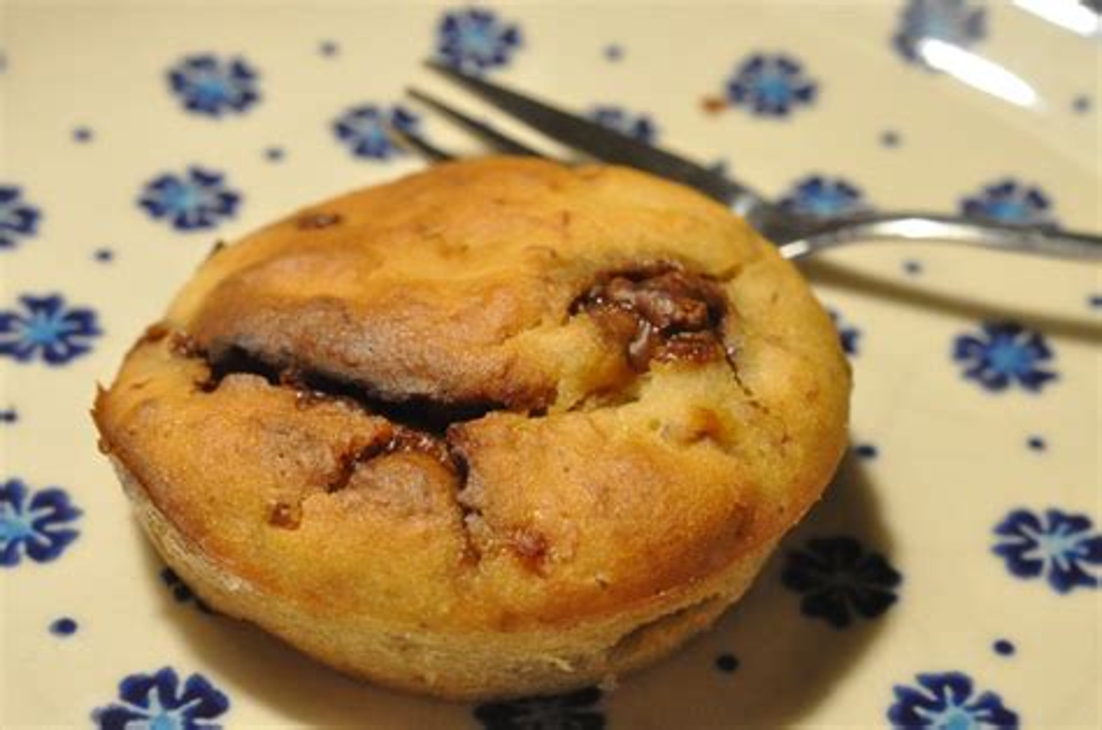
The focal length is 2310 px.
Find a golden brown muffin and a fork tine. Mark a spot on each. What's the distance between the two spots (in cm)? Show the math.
Golden brown muffin: at (480, 424), depth ≈ 20.4 cm
Fork tine: at (594, 136), depth ≈ 27.0 cm
Offset in the image plane ≈ 3.4 cm
Depth offset = 27.0 − 20.4 = 6.6 cm
Straight-line distance = √(offset in the image plane² + depth offset²) = √(3.4² + 6.6²) = 7.4 cm
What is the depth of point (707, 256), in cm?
22.4
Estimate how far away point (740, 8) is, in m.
0.297
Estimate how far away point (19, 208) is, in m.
0.263
